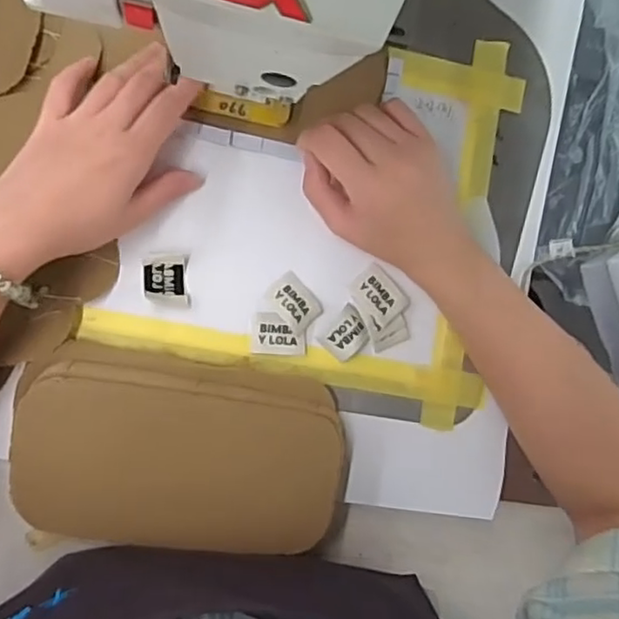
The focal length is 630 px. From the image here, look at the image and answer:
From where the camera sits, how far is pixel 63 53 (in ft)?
1.33

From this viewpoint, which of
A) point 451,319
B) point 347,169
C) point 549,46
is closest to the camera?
point 347,169

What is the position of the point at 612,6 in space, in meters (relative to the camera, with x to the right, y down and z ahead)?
(0.240, -0.240, 0.500)

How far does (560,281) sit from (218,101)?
31.7cm

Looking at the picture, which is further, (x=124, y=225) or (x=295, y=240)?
(x=295, y=240)

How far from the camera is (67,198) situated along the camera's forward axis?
35.6cm

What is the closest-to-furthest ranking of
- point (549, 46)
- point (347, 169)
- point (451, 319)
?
point (347, 169), point (451, 319), point (549, 46)

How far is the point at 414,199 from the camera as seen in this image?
385mm

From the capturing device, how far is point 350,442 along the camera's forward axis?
0.43 meters

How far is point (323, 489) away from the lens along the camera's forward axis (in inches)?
15.81

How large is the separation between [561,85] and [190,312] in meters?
0.31

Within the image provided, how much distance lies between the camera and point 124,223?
1.256 ft

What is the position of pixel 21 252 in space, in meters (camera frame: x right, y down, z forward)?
(-0.157, -0.031, 0.346)

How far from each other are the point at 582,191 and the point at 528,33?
129 mm

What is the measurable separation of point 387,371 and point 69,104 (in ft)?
0.87

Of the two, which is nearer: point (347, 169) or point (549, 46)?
point (347, 169)

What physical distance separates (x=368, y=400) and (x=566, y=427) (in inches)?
5.03

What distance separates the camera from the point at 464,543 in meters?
0.47

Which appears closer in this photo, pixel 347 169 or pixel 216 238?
pixel 347 169

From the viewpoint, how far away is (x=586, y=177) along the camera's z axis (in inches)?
19.75

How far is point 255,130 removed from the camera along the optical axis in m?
0.43

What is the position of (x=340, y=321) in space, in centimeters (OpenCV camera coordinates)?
(2.1, 0.8, 42.6)

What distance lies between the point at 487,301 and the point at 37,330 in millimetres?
284
